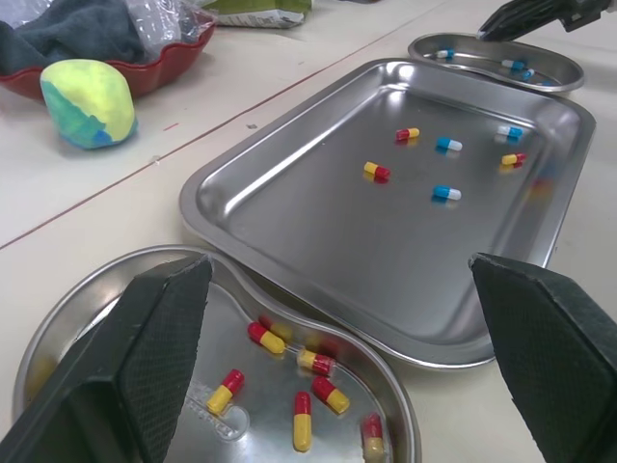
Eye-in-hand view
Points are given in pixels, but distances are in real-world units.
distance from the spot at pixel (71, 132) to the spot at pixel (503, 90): 0.377 m
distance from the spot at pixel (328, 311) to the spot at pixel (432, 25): 0.517 m
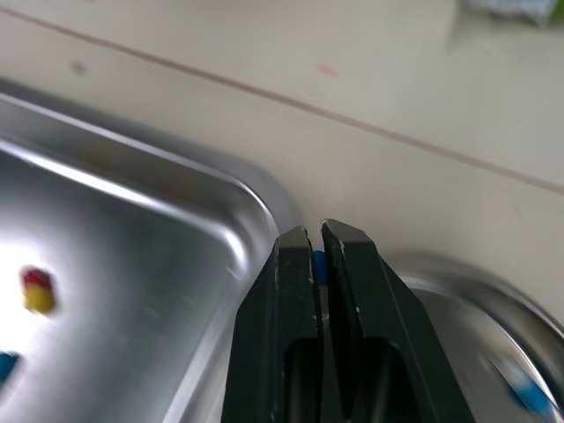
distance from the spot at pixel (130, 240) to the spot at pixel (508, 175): 0.188 m
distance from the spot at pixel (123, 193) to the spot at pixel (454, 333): 0.163 m
